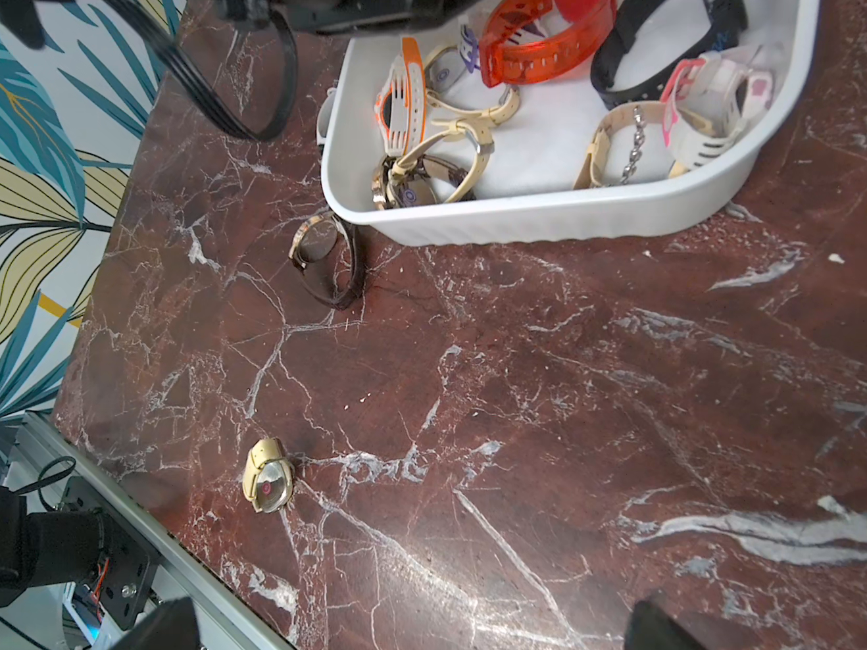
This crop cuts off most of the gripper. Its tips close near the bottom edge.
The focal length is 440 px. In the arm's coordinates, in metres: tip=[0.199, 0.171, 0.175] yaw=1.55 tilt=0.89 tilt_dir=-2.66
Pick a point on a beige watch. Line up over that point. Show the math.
Beige watch: pixel (617, 120)
Spot straight below the gripper: (567, 559)
Gap right in the picture: about 0.052 m
Gap up in the picture: about 0.217 m
Picture right, in the arm's axes = (cos(yaw), sin(yaw)) = (cos(1.55), sin(1.55)) = (0.021, 1.000)
Picture up, in the arm's axes = (-sin(yaw), cos(yaw)) = (-1.000, 0.021)
Move = gap right * picture right + gap up * picture up = 0.052 * (0.021, 1.000) + 0.217 * (-1.000, 0.021) = (-0.216, 0.057) m
Target = tip + move = (0.199, 0.171) + (-0.216, 0.057) = (-0.017, 0.228) m
Length of the move = sqrt((-0.216)^2 + 0.057^2) = 0.223 m
Lined up before moving (within 0.02 m)? 0.223 >= 0.02, so no
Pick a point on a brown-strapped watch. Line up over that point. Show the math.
Brown-strapped watch: pixel (323, 268)
Spot straight below the gripper: (567, 559)
Gap right in the picture: about -0.176 m
Gap up in the picture: about 0.203 m
Picture right, in the arm's axes = (cos(yaw), sin(yaw)) = (cos(1.55), sin(1.55)) = (0.021, 1.000)
Picture up, in the arm's axes = (-sin(yaw), cos(yaw)) = (-1.000, 0.021)
Move = gap right * picture right + gap up * picture up = -0.176 * (0.021, 1.000) + 0.203 * (-1.000, 0.021) = (-0.207, -0.172) m
Target = tip + move = (0.199, 0.171) + (-0.207, -0.172) = (-0.008, -0.001) m
Length of the move = sqrt((-0.207)^2 + (-0.172)^2) = 0.269 m
Lined up before moving (within 0.02 m)? 0.269 >= 0.02, so no
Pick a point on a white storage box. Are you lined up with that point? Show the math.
White storage box: pixel (529, 207)
Spot straight below the gripper: (567, 559)
Gap right in the picture: about 0.012 m, after correcting for the viewing angle (in raw pixels, the point is left of the landing spot)
Gap up in the picture: about 0.148 m
Picture right, in the arm's axes = (cos(yaw), sin(yaw)) = (cos(1.55), sin(1.55)) = (0.021, 1.000)
Picture up, in the arm's axes = (-sin(yaw), cos(yaw)) = (-1.000, 0.021)
Move = gap right * picture right + gap up * picture up = 0.012 * (0.021, 1.000) + 0.148 * (-1.000, 0.021) = (-0.148, 0.015) m
Target = tip + move = (0.199, 0.171) + (-0.148, 0.015) = (0.051, 0.186) m
Length of the move = sqrt((-0.148)^2 + 0.015^2) = 0.149 m
Lined up (within 0.02 m)? 0.149 >= 0.02, so no
